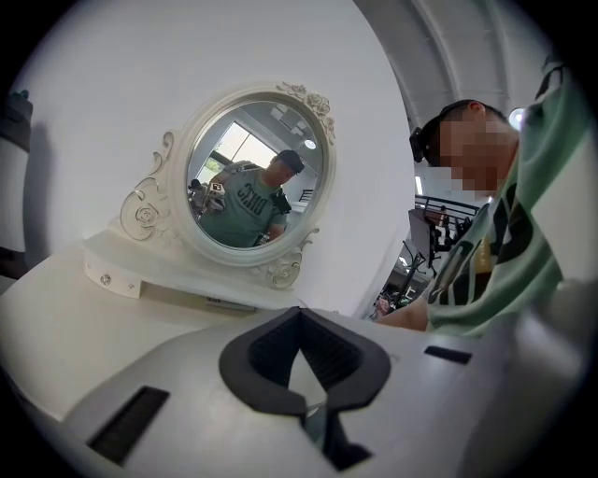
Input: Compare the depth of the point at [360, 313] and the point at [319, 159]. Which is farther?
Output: point at [360, 313]
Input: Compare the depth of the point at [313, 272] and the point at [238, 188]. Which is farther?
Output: point at [313, 272]
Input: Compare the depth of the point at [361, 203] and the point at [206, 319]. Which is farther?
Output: point at [361, 203]
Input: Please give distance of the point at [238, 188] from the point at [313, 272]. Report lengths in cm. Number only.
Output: 48.6
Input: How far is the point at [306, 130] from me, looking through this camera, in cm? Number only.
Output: 47.6
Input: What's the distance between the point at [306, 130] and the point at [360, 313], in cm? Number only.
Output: 149.7
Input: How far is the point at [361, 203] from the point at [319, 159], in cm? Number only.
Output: 34.4
